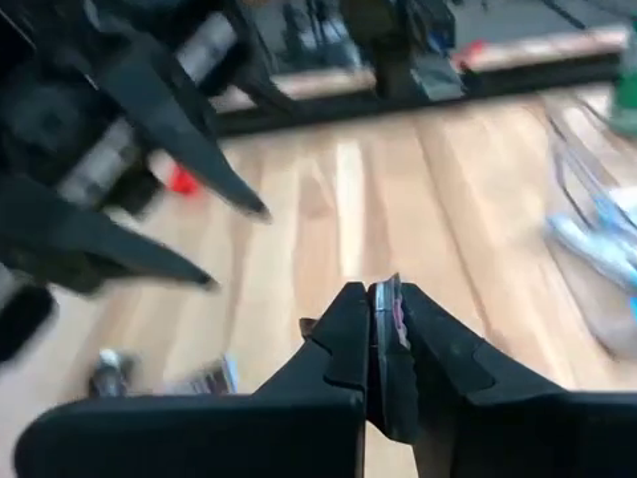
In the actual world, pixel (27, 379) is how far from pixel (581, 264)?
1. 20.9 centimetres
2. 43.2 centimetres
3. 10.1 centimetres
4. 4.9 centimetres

2

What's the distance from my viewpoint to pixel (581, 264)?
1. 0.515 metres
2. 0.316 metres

2

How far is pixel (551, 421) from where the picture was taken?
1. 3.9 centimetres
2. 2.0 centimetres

1

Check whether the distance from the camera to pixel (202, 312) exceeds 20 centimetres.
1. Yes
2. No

1

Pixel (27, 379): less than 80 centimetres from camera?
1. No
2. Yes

2

